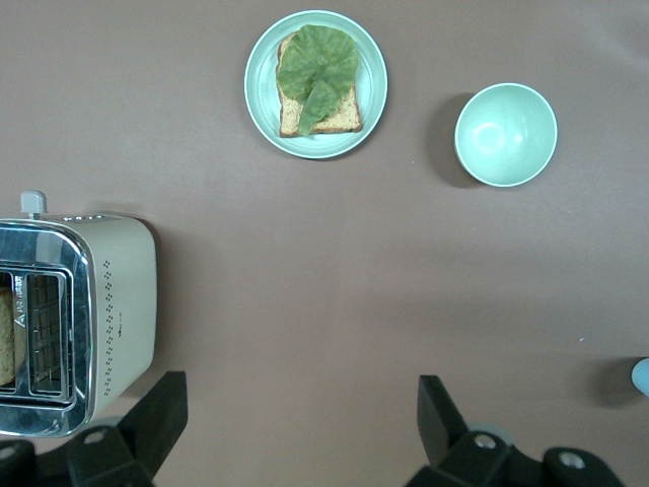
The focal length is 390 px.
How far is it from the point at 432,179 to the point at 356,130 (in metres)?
0.134

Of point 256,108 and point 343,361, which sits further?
point 343,361

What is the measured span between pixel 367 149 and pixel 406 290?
0.723 feet

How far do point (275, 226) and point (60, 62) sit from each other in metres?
0.393

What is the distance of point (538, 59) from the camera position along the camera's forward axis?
1.833ft

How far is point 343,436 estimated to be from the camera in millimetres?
635

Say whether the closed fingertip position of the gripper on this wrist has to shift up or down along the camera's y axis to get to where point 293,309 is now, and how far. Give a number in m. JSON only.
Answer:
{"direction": "down", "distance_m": 0.034}

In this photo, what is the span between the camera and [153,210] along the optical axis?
594 millimetres

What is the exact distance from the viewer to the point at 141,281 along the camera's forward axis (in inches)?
21.25

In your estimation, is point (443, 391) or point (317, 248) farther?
point (317, 248)

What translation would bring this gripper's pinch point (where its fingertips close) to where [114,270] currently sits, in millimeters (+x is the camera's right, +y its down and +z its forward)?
(-246, -35, 304)

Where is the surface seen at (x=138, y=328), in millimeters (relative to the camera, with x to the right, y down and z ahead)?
(-262, 111, 540)

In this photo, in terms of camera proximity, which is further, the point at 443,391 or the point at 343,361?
the point at 343,361

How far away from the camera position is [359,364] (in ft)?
2.033

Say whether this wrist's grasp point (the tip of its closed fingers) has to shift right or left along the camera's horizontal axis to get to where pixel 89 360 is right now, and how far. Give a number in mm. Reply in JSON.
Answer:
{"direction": "left", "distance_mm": 258}

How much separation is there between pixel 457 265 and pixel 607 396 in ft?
1.067

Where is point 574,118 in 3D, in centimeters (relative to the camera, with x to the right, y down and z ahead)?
(36.0, -18.9, 56.8)

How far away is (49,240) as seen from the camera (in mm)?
416

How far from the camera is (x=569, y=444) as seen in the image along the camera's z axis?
631mm

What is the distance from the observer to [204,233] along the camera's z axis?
0.597 m

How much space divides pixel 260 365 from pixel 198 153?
34.0cm

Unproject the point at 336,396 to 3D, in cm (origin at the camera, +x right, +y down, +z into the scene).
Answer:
(1.3, 23.7, 62.7)

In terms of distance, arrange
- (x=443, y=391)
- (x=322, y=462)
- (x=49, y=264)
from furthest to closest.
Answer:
1. (x=322, y=462)
2. (x=49, y=264)
3. (x=443, y=391)

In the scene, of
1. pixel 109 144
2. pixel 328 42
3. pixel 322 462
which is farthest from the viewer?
pixel 322 462

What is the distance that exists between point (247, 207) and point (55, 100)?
1.060 ft

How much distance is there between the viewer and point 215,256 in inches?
23.68

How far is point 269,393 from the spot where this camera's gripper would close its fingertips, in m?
0.501
